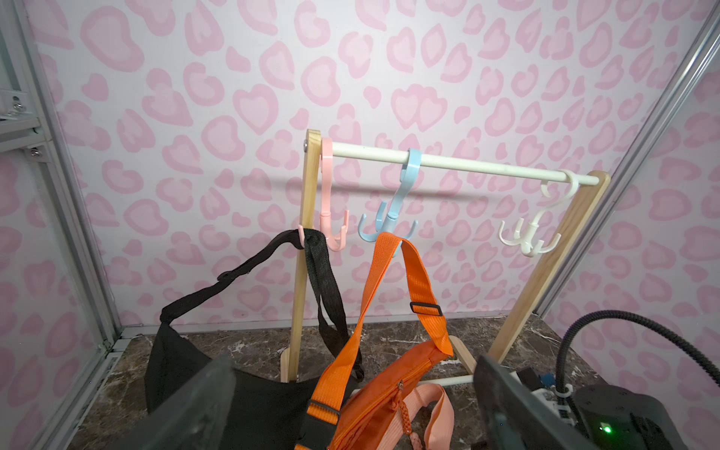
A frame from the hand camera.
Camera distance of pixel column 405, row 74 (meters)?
Around 0.468 meters

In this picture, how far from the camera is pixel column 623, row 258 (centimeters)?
Around 66.9 centimeters

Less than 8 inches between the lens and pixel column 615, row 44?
No

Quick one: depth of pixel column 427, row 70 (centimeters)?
Around 47.4 centimeters

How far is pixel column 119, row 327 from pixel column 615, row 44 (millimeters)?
Around 1196 millimeters

